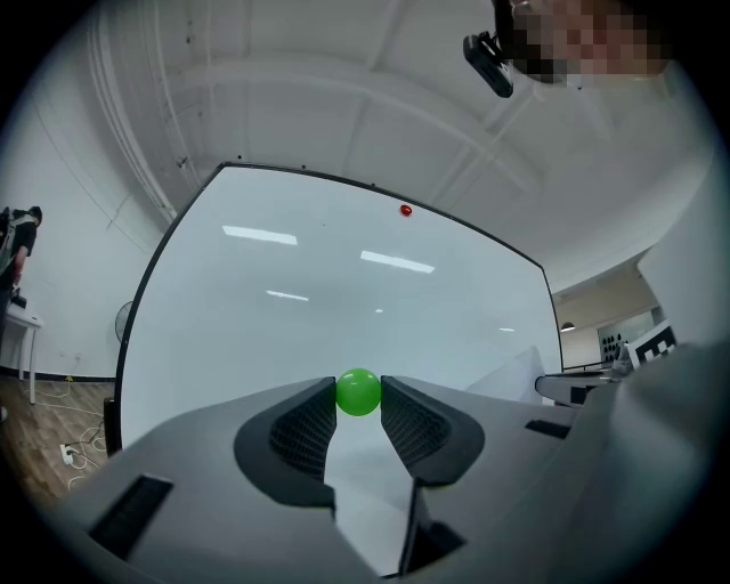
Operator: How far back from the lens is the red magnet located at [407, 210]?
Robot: 36.7 cm from the camera.
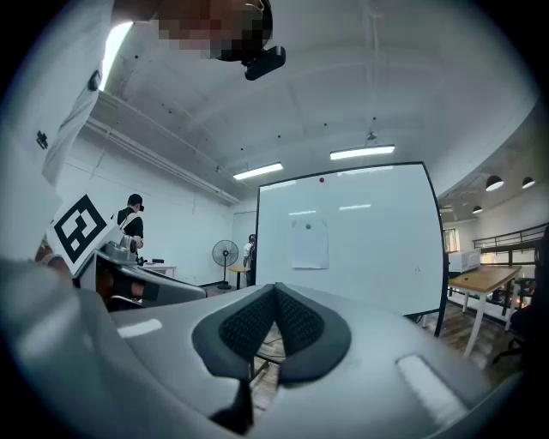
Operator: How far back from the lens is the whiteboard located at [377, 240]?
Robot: 56.2 cm from the camera.
